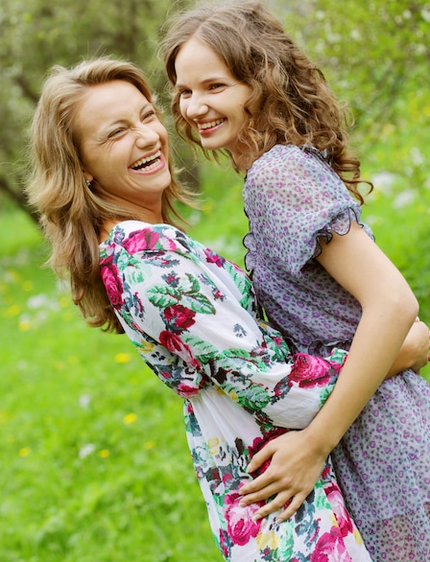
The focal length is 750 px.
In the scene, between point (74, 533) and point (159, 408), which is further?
point (159, 408)

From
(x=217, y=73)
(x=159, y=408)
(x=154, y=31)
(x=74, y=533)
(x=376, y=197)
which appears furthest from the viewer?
(x=154, y=31)

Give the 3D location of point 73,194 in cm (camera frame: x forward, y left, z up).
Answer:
(214, 40, 25)

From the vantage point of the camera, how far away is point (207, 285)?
181cm

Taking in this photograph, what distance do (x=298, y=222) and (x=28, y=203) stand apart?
0.99 m

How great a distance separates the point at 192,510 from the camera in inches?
149

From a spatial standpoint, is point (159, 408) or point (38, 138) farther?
point (159, 408)

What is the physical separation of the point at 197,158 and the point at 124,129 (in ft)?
2.36

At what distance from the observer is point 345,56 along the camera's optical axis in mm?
4355

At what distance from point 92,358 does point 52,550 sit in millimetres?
2795

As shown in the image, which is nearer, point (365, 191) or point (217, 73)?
point (217, 73)

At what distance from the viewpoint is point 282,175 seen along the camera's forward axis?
1.80 m

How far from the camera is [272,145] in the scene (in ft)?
6.44

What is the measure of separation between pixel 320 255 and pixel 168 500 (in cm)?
248

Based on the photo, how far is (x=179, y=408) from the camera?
4.91 m

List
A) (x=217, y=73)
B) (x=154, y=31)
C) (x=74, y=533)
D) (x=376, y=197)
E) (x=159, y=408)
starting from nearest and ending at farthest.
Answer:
(x=217, y=73) → (x=74, y=533) → (x=159, y=408) → (x=376, y=197) → (x=154, y=31)

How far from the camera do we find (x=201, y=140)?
2.19 metres

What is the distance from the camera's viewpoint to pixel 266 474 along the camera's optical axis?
182cm

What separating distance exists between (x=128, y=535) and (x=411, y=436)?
2.36 metres

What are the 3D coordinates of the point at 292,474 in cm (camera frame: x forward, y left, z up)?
(180, -19, -46)

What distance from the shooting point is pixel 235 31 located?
2.04 m

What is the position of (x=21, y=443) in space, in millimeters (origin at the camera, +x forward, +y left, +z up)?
(5441, 1399, -1177)

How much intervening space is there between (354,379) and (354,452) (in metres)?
0.25
